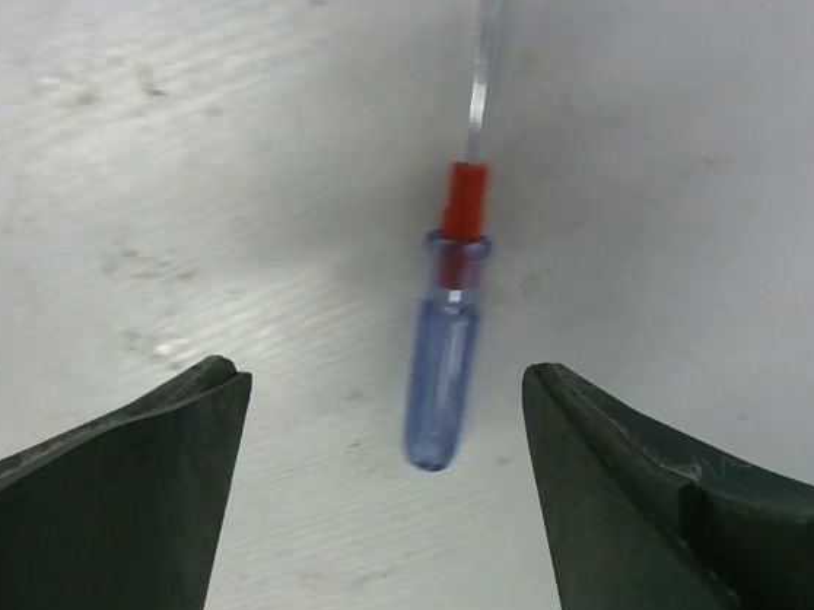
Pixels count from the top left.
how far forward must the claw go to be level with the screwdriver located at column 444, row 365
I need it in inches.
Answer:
approximately 1.5 in
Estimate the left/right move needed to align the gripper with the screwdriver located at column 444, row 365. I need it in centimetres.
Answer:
2.0 cm to the right
